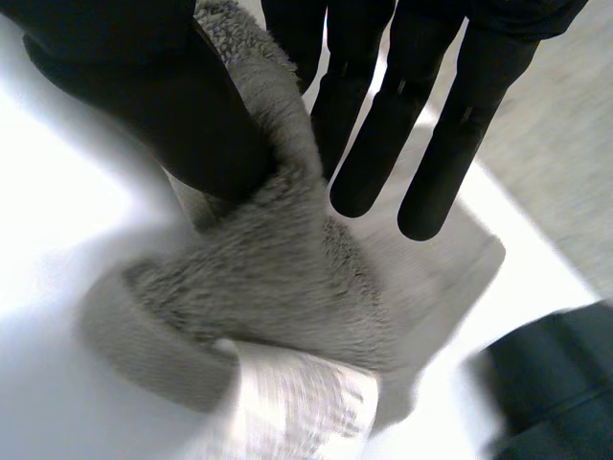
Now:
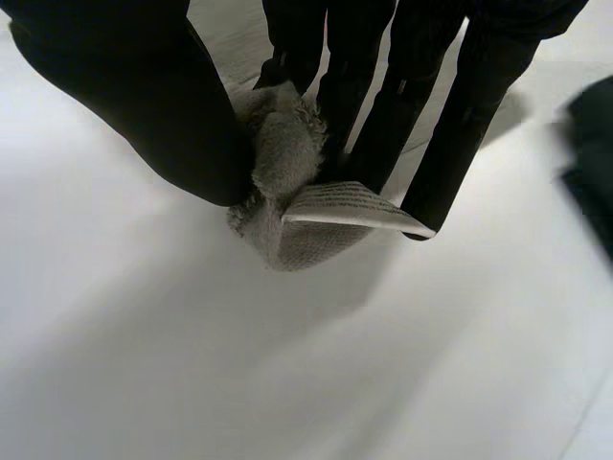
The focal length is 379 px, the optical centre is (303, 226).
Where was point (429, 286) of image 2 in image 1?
out of view
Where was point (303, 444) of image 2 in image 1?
out of view
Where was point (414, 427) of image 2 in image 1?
out of view
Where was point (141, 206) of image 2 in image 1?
out of view
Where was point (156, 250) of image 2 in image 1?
out of view
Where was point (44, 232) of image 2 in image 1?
out of view
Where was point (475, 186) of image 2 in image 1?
out of view
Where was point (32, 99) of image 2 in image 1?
out of view
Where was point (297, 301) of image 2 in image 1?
out of view
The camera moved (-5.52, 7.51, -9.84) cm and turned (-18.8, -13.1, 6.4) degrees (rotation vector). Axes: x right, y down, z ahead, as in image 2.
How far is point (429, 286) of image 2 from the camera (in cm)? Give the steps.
Same point in image 1: out of view, so can't triangulate
Depth by eye: about 21.0 cm
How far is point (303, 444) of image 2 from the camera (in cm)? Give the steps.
Same point in image 1: out of view, so can't triangulate
Depth by eye: about 17.9 cm
